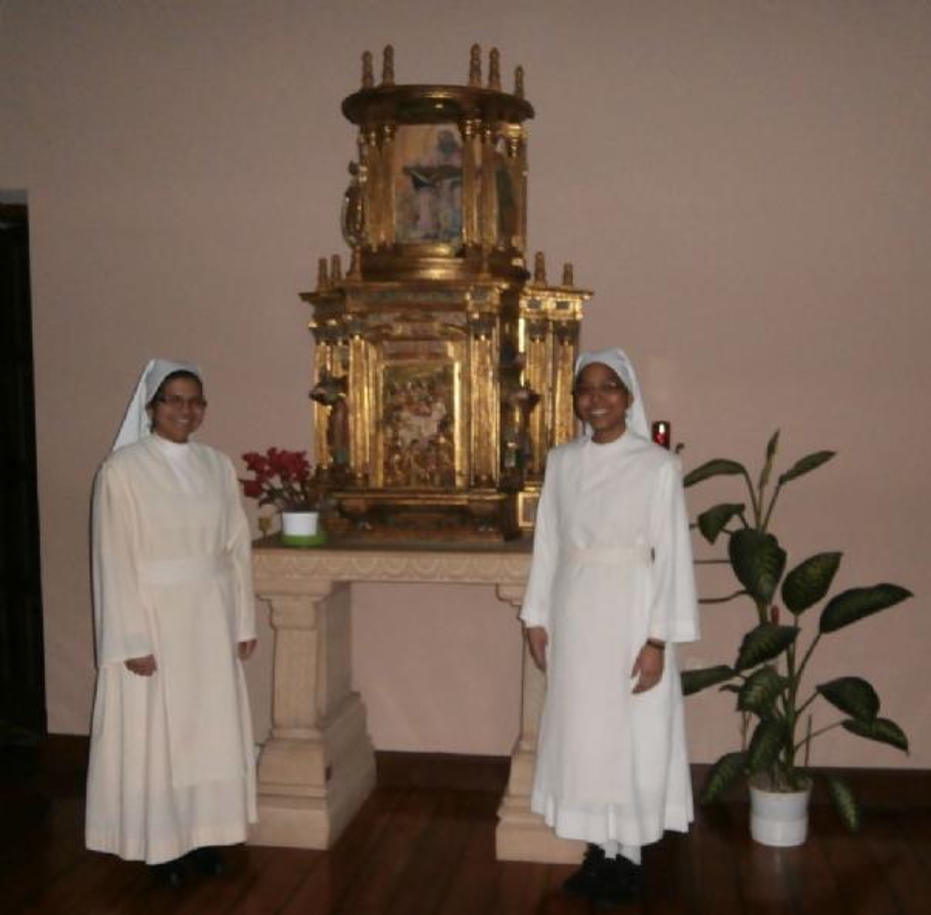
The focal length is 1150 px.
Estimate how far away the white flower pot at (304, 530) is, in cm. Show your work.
Edges: (281, 530), (322, 530)
Real size ≈ 15.1 cm
Size in the image = 322 - 281 = 41 px
Distance from the camera = focal length · real size / size in the image = 1150 · 15.1 / 41 = 423.5 cm
